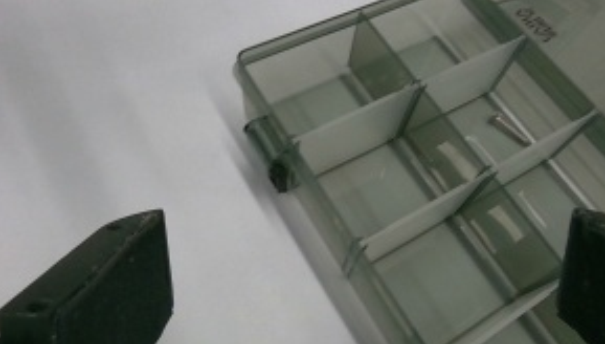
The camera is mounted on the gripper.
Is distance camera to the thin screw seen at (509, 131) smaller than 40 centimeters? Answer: yes
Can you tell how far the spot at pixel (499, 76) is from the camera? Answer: 23.3 centimeters
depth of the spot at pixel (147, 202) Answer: 20.7 centimeters
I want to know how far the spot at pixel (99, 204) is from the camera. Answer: 20.5 centimeters
